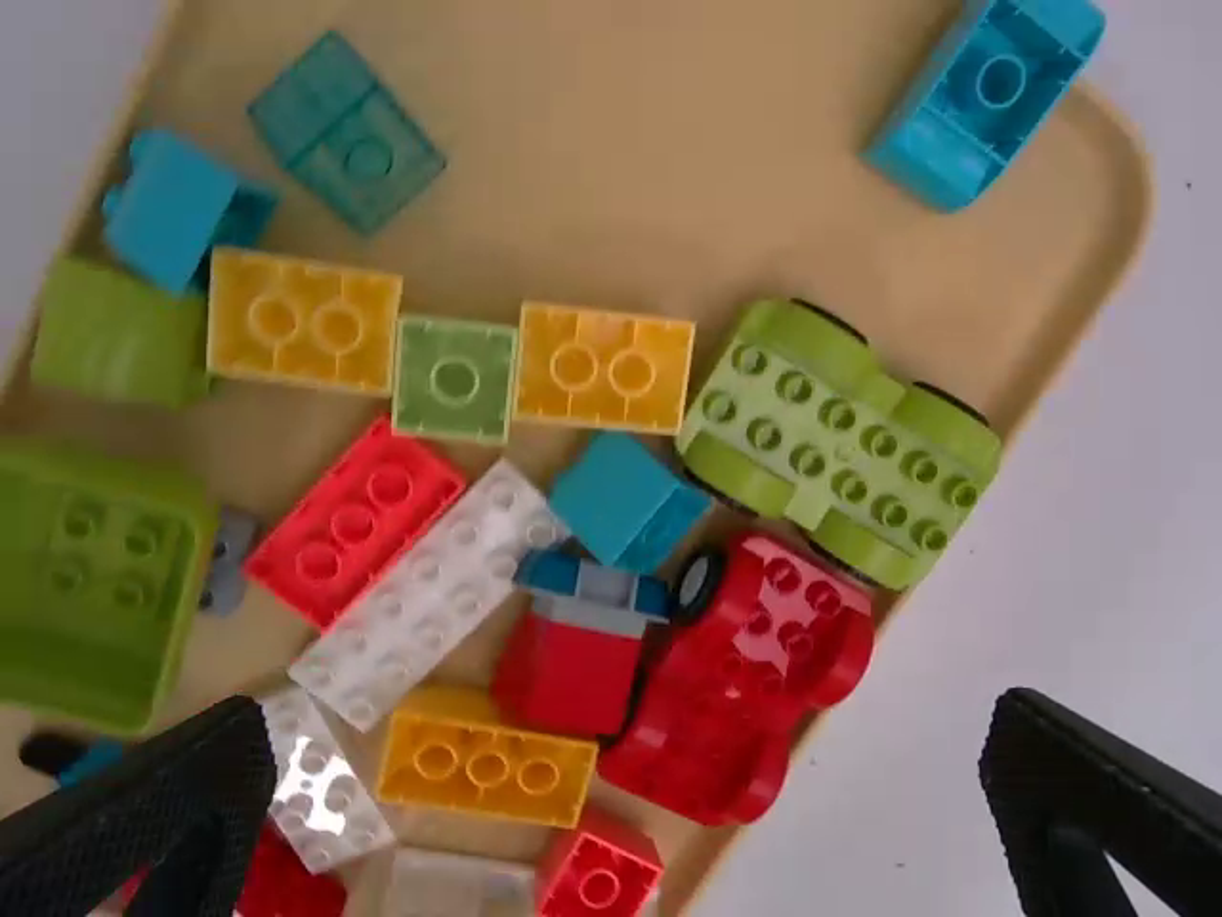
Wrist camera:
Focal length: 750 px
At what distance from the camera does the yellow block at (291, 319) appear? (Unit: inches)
7.7
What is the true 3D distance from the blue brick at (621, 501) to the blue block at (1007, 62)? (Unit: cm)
15.6
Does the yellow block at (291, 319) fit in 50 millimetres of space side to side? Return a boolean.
true
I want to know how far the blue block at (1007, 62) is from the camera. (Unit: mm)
194
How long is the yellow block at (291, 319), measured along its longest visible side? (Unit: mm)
47
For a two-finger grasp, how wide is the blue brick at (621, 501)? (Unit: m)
0.038
